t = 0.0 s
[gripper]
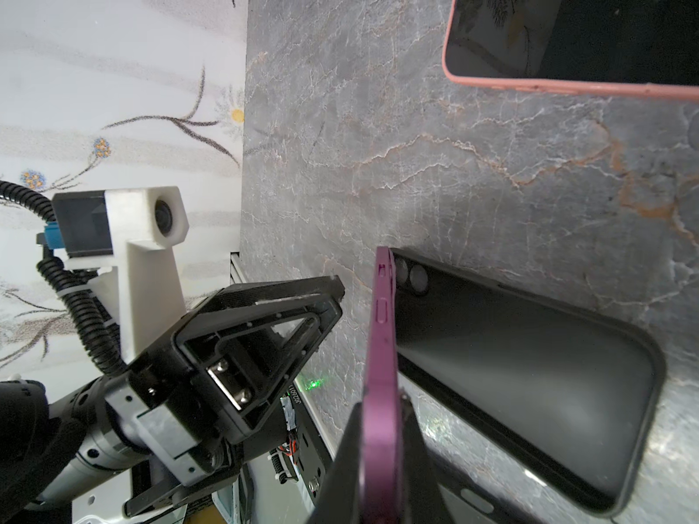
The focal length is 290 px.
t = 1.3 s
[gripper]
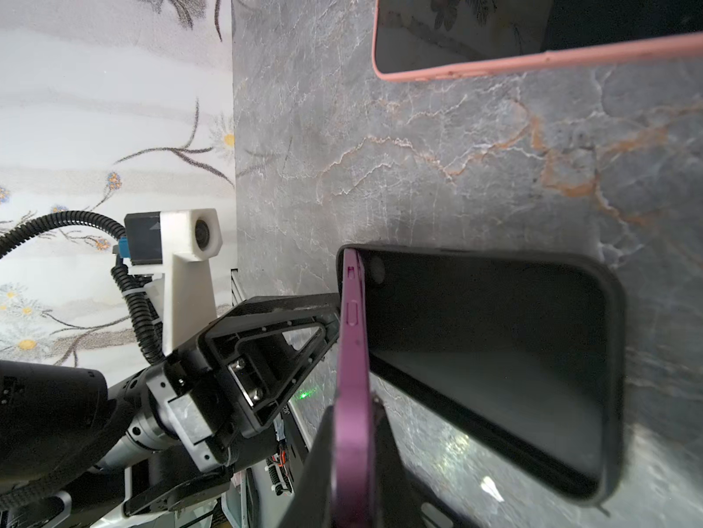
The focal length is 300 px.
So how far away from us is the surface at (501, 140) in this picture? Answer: 10.9 centimeters.
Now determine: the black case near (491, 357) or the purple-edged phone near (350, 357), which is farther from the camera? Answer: The black case.
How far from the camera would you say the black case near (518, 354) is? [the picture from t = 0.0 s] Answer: 13.3 centimeters.
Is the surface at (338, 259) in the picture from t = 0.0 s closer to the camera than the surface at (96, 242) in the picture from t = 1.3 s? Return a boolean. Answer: True
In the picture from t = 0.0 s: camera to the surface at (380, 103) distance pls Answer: 20.2 centimeters.
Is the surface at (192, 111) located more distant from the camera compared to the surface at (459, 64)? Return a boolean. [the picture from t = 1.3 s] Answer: True
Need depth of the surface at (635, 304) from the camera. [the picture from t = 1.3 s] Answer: 8.3 centimeters.
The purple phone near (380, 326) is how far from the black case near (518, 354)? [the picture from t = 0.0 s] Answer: 8.4 centimeters.
